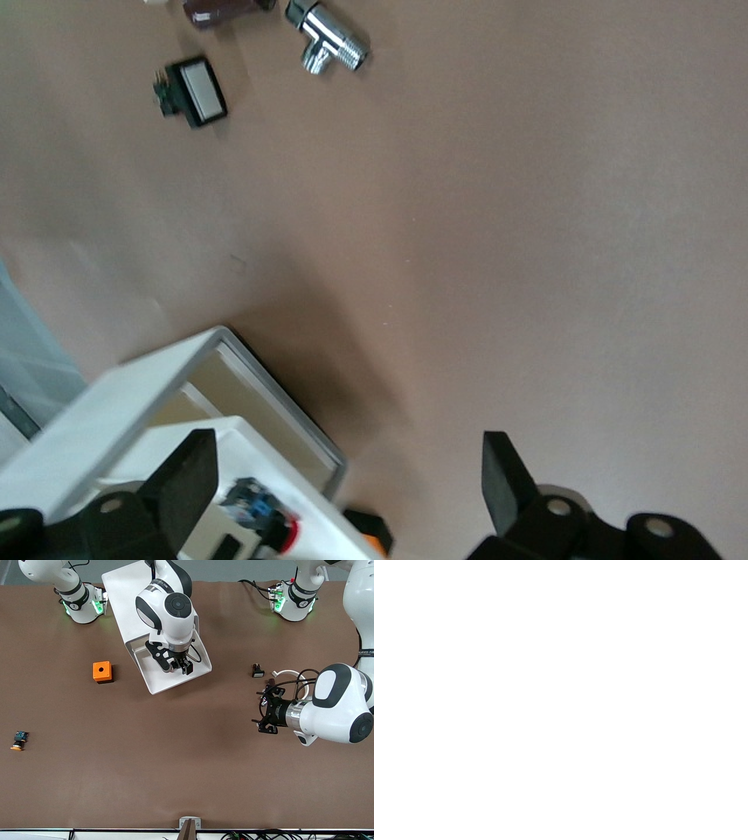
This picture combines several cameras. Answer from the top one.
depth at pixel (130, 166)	46.9 cm
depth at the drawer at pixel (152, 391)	48.7 cm
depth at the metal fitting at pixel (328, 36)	29.7 cm
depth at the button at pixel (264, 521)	42.1 cm
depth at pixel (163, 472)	12.1 cm
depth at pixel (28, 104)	47.4 cm
